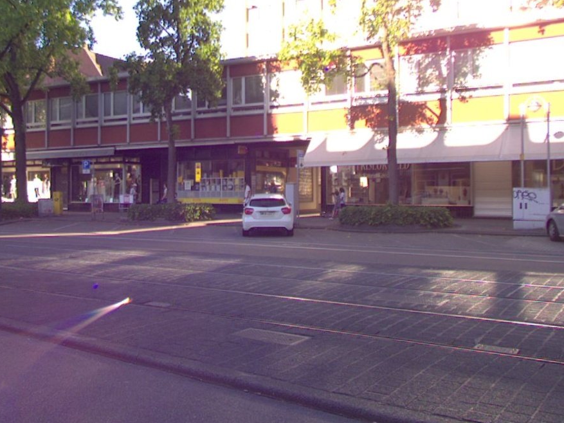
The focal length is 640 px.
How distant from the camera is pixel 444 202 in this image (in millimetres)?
30688

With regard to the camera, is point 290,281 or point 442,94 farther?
point 442,94

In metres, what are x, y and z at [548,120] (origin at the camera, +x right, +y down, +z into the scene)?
(9.24, -3.14, 23.68)

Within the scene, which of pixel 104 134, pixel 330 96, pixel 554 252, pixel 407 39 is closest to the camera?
pixel 554 252

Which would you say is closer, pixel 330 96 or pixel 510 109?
pixel 510 109

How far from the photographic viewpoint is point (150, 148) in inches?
1405

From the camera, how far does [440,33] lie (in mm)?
27673

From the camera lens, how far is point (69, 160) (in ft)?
127

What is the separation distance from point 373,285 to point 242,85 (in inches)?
973

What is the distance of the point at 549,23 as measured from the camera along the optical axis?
26052mm

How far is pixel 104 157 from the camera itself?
3739 centimetres

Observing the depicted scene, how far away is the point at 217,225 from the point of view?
28138 mm

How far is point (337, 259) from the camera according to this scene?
14.9m

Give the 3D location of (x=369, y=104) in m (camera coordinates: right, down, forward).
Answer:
(3.93, -4.79, 29.89)

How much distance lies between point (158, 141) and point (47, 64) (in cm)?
755

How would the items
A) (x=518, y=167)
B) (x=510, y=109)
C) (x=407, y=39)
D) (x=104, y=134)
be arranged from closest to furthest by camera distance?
(x=407, y=39) → (x=510, y=109) → (x=518, y=167) → (x=104, y=134)

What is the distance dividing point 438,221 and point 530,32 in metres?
8.77

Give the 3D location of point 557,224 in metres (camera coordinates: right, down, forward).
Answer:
(7.89, 0.31, 19.76)

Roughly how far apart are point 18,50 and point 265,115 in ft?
46.8

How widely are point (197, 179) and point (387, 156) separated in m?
14.5

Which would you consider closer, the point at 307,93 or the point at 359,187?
the point at 307,93

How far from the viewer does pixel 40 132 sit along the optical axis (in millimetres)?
39515

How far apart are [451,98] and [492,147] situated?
277 cm
